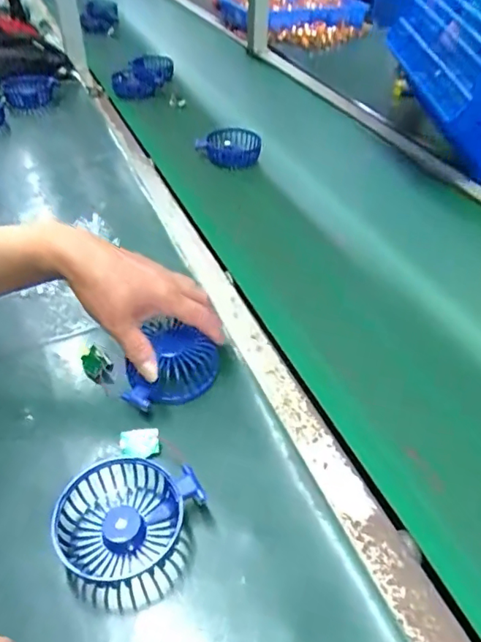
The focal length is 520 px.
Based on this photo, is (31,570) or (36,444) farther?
(36,444)

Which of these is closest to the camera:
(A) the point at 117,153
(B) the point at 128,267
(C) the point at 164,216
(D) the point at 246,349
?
(B) the point at 128,267

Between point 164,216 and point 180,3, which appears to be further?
point 180,3

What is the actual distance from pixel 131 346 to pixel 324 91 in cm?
86.4

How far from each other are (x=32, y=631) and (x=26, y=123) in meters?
0.864

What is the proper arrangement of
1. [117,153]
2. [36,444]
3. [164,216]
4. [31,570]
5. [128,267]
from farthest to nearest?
1. [117,153]
2. [164,216]
3. [36,444]
4. [128,267]
5. [31,570]

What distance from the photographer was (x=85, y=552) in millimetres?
373

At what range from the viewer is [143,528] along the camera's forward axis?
0.384 metres

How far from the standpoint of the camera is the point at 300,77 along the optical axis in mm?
1144

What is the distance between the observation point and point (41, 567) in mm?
369

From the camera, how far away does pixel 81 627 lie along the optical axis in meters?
0.342

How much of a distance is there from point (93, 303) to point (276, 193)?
0.419 metres

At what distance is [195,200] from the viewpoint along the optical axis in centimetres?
83.8

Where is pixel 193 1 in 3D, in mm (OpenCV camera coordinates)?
(-156, -1057, 1706)

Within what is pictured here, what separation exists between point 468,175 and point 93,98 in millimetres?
692

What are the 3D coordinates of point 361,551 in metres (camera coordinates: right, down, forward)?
(0.088, 0.168, 0.376)

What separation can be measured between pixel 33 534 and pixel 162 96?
0.867 metres

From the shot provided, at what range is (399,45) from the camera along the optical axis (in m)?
0.928

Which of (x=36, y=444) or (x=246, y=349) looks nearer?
(x=36, y=444)

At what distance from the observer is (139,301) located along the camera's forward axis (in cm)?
42.5

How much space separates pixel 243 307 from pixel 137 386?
0.155 metres

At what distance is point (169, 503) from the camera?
0.394m

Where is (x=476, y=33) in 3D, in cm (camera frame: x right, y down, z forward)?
(34.0, -41.3, 74.0)
